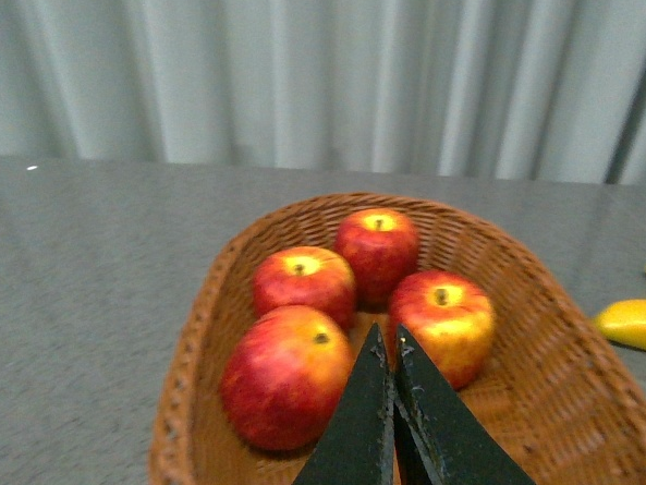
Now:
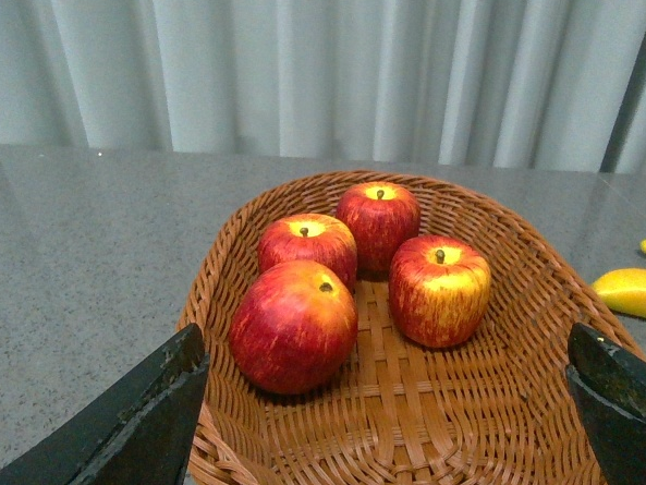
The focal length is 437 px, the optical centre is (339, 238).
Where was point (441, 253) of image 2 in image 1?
[442, 292]
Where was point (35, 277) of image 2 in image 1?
[22, 307]
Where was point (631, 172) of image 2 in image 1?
[636, 184]
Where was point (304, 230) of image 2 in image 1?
[299, 267]
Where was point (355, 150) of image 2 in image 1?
[354, 161]
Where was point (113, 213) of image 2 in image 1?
[104, 233]
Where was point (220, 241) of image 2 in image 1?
[211, 278]
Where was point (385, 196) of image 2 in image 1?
[383, 226]
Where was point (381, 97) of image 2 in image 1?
[380, 107]
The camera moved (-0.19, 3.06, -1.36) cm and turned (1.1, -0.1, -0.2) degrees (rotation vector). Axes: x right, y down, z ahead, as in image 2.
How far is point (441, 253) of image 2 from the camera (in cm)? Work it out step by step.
In image 1: (442, 292)
Lens distortion: small
With the camera's turn undone = (442, 292) rotated by (-1.1, 0.1, 0.2) degrees = (443, 301)
Disparity in y = 301 - 253 = 48 px
Pixels from centre = 301 - 238 = 63 px
Depth = (focal length * move down - pixels from centre * move ahead) / disparity = (437 * 3.06 - 63 * (-1.36)) / 48 = (1337.22 - (-85.68)) / 48 = 1422.9 / 48 = 29.6 cm
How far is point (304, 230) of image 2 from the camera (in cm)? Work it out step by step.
In image 1: (299, 267)
Lens distortion: small
With the camera's turn undone = (299, 267) rotated by (-1.1, 0.1, 0.2) degrees = (300, 275)
Disparity in y = 275 - 230 = 45 px
Pixels from centre = 275 - 238 = 37 px
Depth = (focal length * move down - pixels from centre * move ahead) / disparity = (437 * 3.06 - 37 * (-1.36)) / 45 = (1337.22 - (-50.32)) / 45 = 1387.54 / 45 = 30.8 cm
